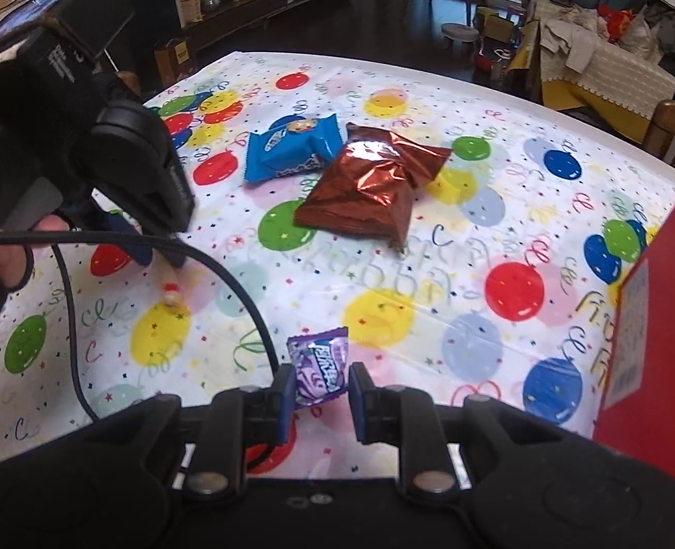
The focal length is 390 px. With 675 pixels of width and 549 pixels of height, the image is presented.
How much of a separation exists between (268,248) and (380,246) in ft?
0.26

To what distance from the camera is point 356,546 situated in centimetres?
4.3

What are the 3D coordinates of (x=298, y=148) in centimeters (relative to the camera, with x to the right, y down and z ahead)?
(-3.0, -9.9, 29.2)

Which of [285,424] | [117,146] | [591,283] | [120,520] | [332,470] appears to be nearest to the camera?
[120,520]

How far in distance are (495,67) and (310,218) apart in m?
2.18

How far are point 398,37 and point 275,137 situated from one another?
2711mm

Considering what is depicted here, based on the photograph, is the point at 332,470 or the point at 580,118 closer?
the point at 332,470

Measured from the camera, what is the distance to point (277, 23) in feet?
8.81

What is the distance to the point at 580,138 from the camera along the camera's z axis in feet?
1.18

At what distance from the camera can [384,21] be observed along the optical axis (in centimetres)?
266.8

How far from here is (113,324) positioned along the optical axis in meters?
0.23

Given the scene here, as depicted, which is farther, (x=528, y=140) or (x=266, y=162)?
(x=528, y=140)

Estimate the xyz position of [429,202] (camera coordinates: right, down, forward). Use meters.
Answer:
(0.072, -0.056, 0.291)

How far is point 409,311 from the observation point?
9.15 inches

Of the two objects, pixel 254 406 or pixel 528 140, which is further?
pixel 528 140

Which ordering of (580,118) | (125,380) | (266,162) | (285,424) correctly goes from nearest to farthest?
(285,424) < (125,380) < (266,162) < (580,118)

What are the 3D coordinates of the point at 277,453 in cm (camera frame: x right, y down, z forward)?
(-3.1, 9.2, 18.3)

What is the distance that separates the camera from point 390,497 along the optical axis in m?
0.05

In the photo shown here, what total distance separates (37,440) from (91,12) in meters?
0.25

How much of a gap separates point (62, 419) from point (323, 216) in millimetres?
225

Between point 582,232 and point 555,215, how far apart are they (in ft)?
0.09

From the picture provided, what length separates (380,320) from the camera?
22.9 cm

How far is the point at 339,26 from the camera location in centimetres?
260.0
